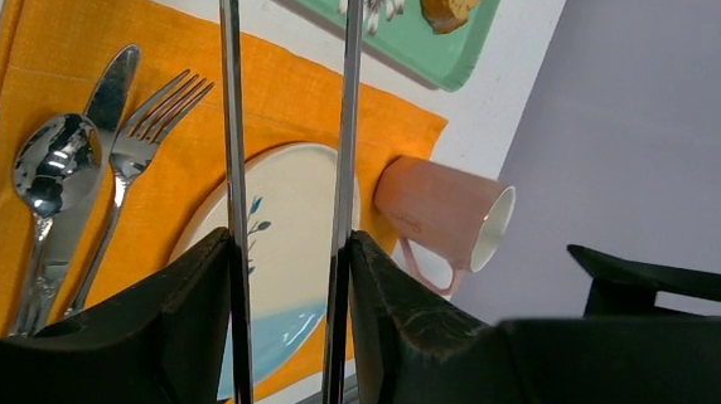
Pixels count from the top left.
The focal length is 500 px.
Would you agree or disagree with calling it a mistake to say the knife at [106, 105] is right of the gripper from the camera's view?
agree

The fork at [139, 139] would linger in the frame longest under a pan in which direction, right or left?
left

Suppose another picture is butted against this photo's left edge. Is the spoon at [56, 173] nearer that shared border than the opposite edge?
yes

